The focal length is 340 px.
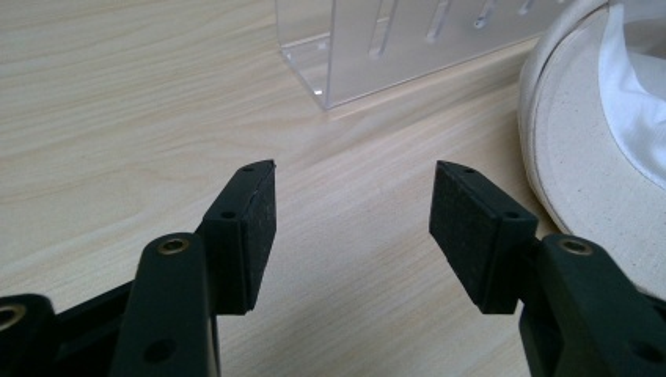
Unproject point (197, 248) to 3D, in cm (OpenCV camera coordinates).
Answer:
(-2.8, 1.2, 7.0)

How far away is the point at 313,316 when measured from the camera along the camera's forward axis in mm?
134

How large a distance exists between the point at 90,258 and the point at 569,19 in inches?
9.89

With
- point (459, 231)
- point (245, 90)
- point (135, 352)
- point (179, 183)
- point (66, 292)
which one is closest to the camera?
point (135, 352)

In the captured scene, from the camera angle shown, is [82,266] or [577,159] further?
[577,159]

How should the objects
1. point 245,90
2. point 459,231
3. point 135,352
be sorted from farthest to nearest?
1. point 245,90
2. point 459,231
3. point 135,352

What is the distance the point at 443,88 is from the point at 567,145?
0.08m

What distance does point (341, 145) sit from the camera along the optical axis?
0.18 m

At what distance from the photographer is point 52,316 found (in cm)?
6.0

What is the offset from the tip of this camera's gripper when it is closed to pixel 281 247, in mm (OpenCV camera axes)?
(-32, 24, 37)

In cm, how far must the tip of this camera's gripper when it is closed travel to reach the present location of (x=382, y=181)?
6.3

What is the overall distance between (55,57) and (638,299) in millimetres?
282

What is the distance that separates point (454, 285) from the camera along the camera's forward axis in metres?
0.14

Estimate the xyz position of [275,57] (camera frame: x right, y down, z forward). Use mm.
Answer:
(-37, -85, 220)

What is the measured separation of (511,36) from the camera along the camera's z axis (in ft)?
0.77

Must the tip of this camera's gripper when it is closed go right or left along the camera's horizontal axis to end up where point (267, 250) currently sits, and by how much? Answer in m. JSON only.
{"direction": "left", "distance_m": 0.029}

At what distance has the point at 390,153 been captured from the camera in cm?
18.3

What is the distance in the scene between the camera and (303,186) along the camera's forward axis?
16.7 cm

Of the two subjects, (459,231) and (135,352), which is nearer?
(135,352)

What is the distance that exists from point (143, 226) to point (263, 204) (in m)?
0.09

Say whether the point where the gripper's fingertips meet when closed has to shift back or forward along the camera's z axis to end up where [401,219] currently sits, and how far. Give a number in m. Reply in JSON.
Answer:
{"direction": "forward", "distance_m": 0.050}

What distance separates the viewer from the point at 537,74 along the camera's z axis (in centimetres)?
16.7

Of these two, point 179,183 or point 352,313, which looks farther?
point 179,183

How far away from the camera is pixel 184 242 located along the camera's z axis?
0.07 meters

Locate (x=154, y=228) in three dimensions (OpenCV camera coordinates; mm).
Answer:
(-78, 17, 149)

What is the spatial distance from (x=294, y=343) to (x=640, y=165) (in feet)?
0.61

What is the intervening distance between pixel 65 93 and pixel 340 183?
0.532 ft
